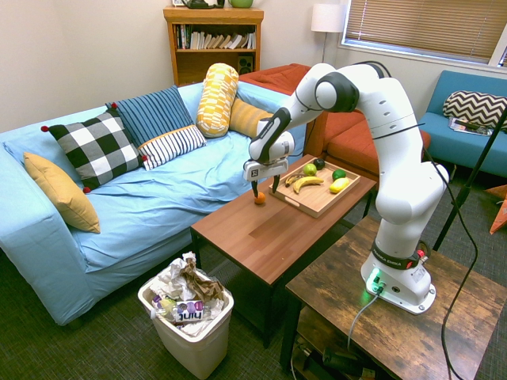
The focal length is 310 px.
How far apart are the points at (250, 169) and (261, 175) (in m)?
0.07
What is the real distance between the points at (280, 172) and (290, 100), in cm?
42.2
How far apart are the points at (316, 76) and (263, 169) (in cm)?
50.2
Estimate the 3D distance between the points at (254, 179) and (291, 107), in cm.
40.6
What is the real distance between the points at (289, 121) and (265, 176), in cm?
37.4
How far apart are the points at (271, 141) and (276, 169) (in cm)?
28.6
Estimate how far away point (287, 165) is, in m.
1.35
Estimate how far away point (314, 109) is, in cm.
96.0
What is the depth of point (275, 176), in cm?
136.7
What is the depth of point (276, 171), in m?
1.34
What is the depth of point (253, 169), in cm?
129.3
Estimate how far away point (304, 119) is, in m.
0.99
